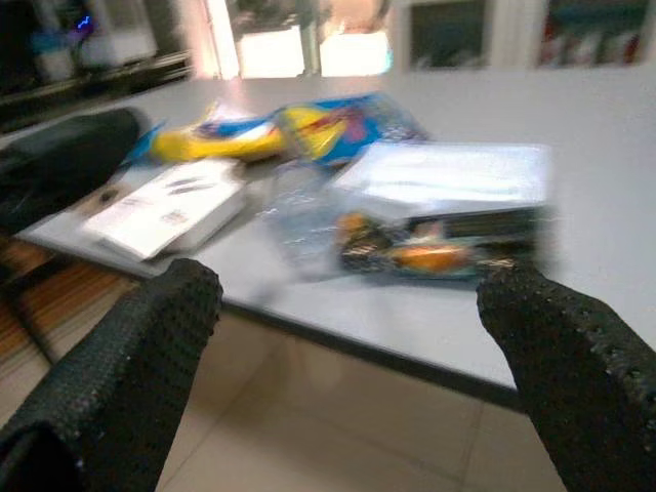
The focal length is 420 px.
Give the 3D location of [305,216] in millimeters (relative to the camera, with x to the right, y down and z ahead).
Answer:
(-13, -16, 271)

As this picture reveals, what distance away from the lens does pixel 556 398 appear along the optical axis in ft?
0.243

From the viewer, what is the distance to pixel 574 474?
70mm

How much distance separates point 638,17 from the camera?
36.63 inches

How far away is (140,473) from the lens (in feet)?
0.214

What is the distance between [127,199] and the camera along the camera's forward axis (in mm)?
354

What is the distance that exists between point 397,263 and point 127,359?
19.0cm

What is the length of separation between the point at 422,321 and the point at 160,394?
16.5 centimetres

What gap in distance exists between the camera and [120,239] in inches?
11.87

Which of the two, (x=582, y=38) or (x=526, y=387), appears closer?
(x=526, y=387)

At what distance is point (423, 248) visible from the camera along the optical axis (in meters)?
0.234

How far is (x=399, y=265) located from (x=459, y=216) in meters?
0.046

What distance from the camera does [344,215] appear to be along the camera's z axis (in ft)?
0.898

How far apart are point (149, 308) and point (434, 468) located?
35.41 inches

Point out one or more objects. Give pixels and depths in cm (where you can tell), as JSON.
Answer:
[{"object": "dark snack wrapper", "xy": [451, 247], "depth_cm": 22.8}, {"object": "clear tray", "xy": [451, 174]}]

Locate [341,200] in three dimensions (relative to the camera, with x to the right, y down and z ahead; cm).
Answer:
(1.1, -2.8, 29.1)

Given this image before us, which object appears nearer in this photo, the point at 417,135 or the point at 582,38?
the point at 417,135

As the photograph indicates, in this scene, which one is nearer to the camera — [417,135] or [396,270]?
[396,270]
